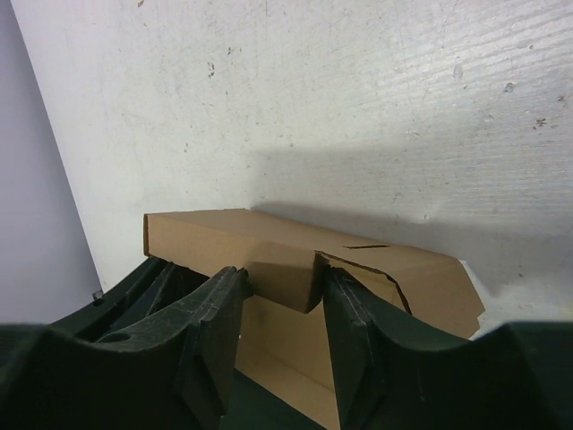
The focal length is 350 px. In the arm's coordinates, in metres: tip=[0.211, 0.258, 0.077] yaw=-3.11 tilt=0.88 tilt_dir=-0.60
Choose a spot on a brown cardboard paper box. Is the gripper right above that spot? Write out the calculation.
Brown cardboard paper box: pixel (285, 246)
Where the gripper would land: (277, 258)
Gap right in the image ≈ 0.007 m
Gap up in the image ≈ 0.010 m
Image right, in the arm's axes = (cos(yaw), sin(yaw)) = (cos(-3.11), sin(-3.11)) = (-1.000, -0.032)
Image up, in the arm's axes = (-sin(yaw), cos(yaw)) = (0.032, -1.000)
Move = gap right × image right + gap up × image up = 0.007 × (-1.000, -0.032) + 0.010 × (0.032, -1.000) = (-0.007, -0.010) m
Goal = tip + move = (0.211, 0.258) + (-0.007, -0.010) = (0.204, 0.248) m
Distance to move = √((-0.007)² + (-0.010)²) = 0.012 m
Lined up (within 0.02 m)? 0.012 < 0.02, so yes
